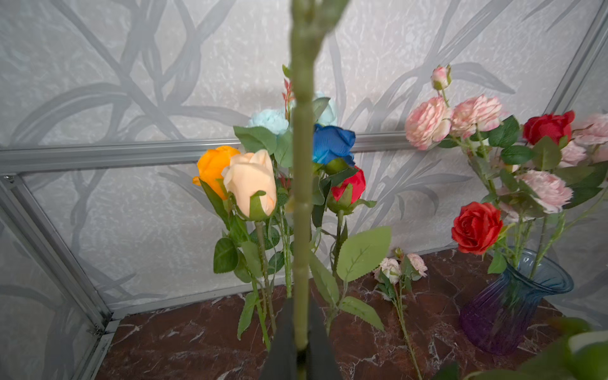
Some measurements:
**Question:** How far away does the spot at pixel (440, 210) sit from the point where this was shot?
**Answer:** about 688 mm

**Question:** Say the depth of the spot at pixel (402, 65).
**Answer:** about 443 mm

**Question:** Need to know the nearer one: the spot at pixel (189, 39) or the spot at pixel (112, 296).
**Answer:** the spot at pixel (189, 39)

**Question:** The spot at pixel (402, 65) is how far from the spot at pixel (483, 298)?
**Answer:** about 508 mm

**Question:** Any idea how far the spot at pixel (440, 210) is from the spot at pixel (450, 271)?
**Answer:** about 180 mm

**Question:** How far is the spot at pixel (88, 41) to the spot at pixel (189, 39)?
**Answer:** about 138 mm

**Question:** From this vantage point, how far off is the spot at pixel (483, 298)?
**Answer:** about 473 mm

